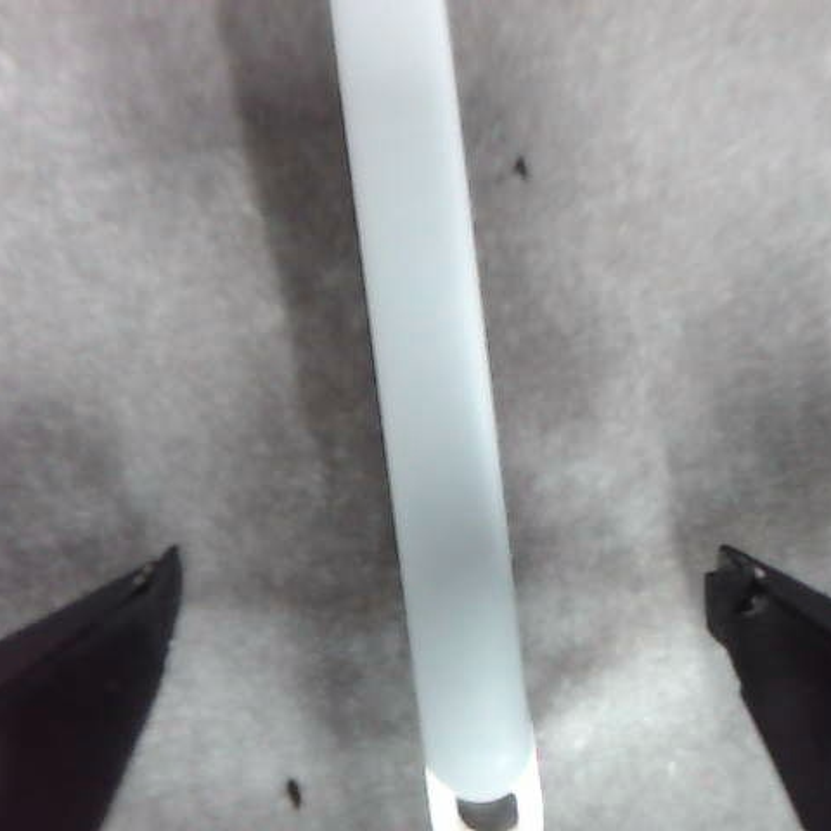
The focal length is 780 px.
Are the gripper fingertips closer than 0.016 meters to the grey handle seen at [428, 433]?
Nope
